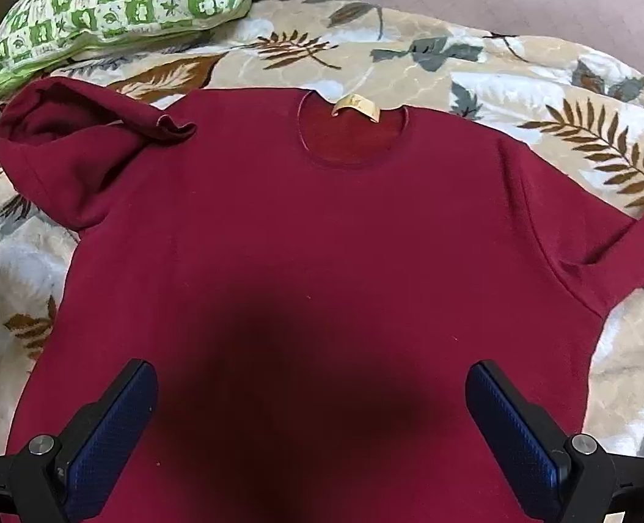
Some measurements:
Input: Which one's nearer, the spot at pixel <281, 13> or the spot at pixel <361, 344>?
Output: spot at pixel <361, 344>
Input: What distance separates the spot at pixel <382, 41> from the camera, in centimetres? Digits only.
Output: 44.7
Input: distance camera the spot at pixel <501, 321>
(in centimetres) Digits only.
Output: 20.2
